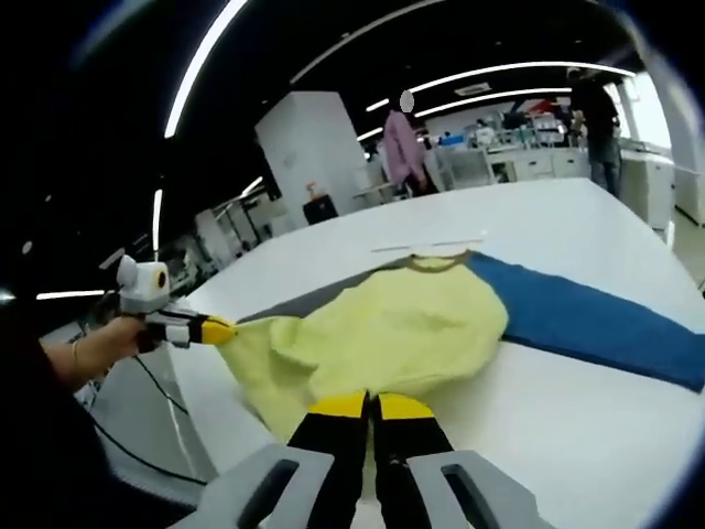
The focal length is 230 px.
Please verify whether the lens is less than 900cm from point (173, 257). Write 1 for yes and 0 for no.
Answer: 1
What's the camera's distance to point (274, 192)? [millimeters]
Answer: 3189mm
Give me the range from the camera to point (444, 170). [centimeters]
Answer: 205.6cm
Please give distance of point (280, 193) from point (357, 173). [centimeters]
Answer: 131.8cm
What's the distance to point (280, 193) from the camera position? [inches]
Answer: 124.3in
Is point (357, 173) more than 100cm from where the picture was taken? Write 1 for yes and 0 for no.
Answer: 1
